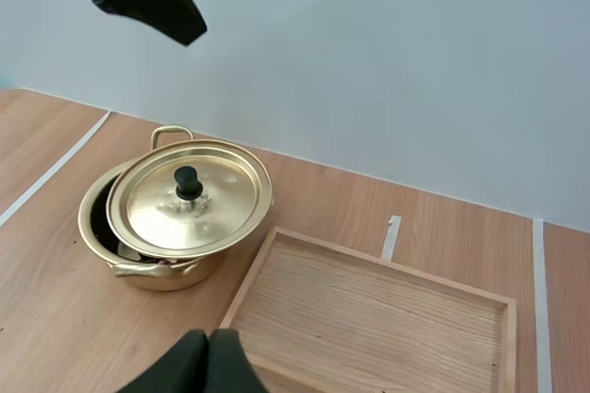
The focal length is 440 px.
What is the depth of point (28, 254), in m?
0.498
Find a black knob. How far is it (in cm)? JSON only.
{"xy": [188, 190], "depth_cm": 44.5}
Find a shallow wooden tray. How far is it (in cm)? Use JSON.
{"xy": [404, 347], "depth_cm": 41.7}
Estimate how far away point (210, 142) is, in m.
0.501
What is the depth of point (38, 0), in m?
0.573
